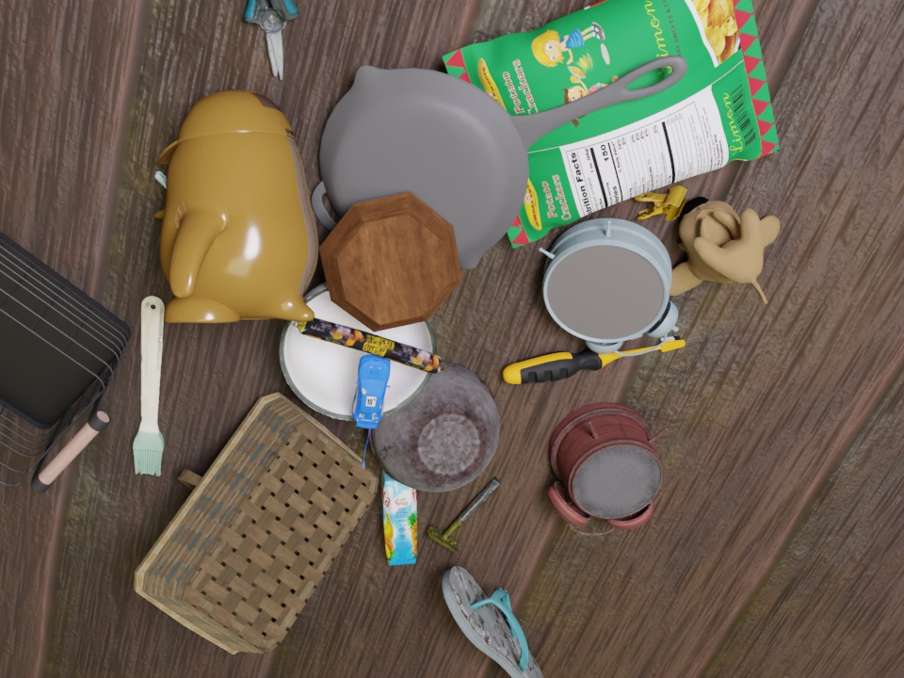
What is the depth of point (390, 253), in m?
0.773
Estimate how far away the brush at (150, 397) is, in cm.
92.1
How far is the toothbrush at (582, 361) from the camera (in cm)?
92.0
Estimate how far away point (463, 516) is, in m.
1.000
